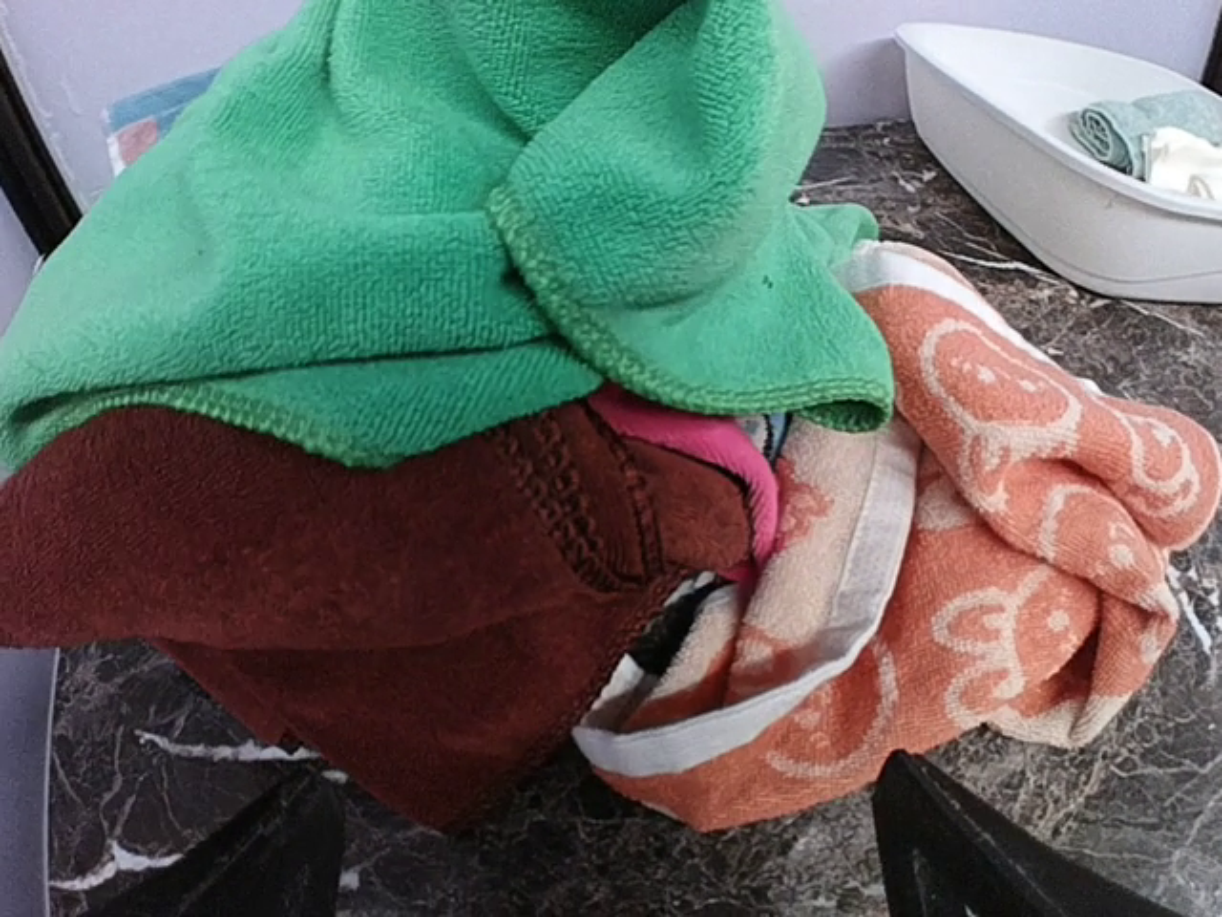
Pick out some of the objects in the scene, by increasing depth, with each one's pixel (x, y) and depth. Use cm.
1. green towel: [386, 232], 9.2 cm
2. dark brown towel: [438, 625], 12.8 cm
3. orange patterned towel: [995, 554], 15.9 cm
4. pink cloth: [722, 444], 15.9 cm
5. white plastic basin: [993, 107], 25.7 cm

